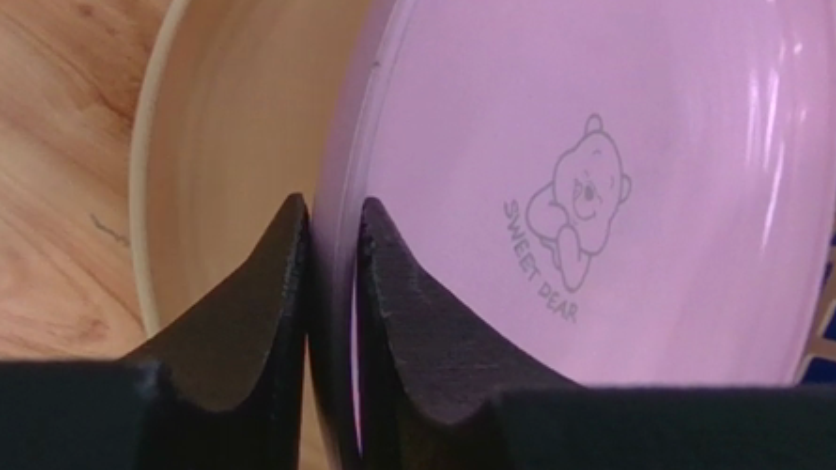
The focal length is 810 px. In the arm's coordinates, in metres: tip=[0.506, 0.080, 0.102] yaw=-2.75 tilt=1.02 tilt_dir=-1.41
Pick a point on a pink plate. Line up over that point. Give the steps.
Pink plate: at (590, 104)
Where the gripper would land: (224, 207)
Error right in the image ≈ 0.065 m
Error up in the image ≈ 0.025 m
Image right, in the arm's axes = (cos(yaw), sin(yaw)) = (cos(-2.75), sin(-2.75)) = (-0.924, -0.382)
Image up, in the arm's axes = (-sin(yaw), cos(yaw)) = (0.382, -0.924)
Move = error right × image right + error up × image up = 0.065 × (-0.924, -0.382) + 0.025 × (0.382, -0.924) = (-0.051, -0.048) m
Goal = tip + move = (0.506, 0.080) + (-0.051, -0.048) = (0.455, 0.032) m
Distance to move = √((-0.051)² + (-0.048)²) = 0.070 m
Lined up already (within 0.02 m)? 0.070 ≥ 0.02, so no
